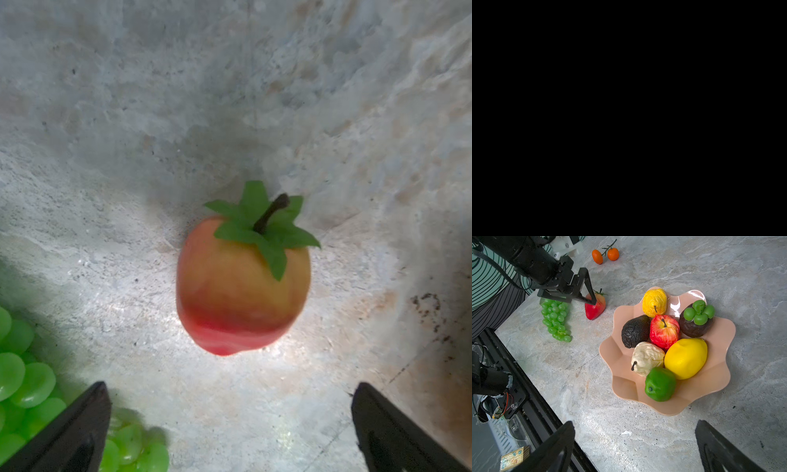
Could you tell me how far apart pixel [733, 461] and the fruit bowl at [621, 383] really are? Reply in plain English. In the real scene, pixel [733, 461] and the fruit bowl at [621, 383] are separated by 21.0cm, point to point.
Could you tell me how far apart the desk at [747, 266] and pixel [664, 285] really are? Reply in plain English. In the real scene, the desk at [747, 266] and pixel [664, 285] are separated by 21.2cm, point to point.
Could you tell me how far apart pixel [697, 360] and pixel [520, 341] really are? Reply in plain English. In the real scene, pixel [697, 360] and pixel [520, 341] are separated by 54.7cm, point to point.
Could you tell me how far apart pixel [763, 337] and pixel [525, 441] really are? Reply in plain English. In the real scene, pixel [763, 337] and pixel [525, 441] are separated by 56.9cm, point to point.
distance camera the fruit bowl at [621, 383]
Reply in plain English. The fruit bowl at [621, 383] has a depth from the camera of 26.0cm.
How far is the desk at [747, 266] from me, looking through this camera? Reply in plain English. The distance between the lens and the desk at [747, 266] is 33.0cm.
Depth difference? pixel [697, 360] vs. pixel [733, 461]. Reply in plain English. Pixel [697, 360] is farther from the camera than pixel [733, 461] by 16.1cm.
